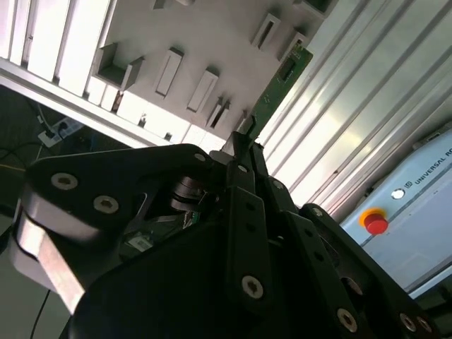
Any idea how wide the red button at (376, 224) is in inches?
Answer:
About 1.2 inches
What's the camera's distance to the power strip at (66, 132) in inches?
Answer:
About 51.5 inches
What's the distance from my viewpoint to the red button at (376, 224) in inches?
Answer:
About 15.0 inches
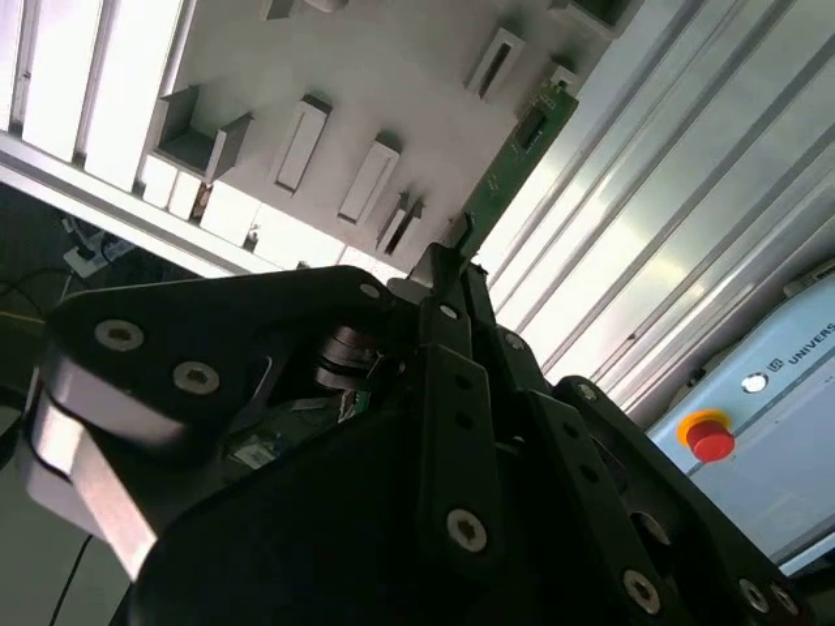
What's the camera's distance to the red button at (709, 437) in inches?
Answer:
About 14.1 inches
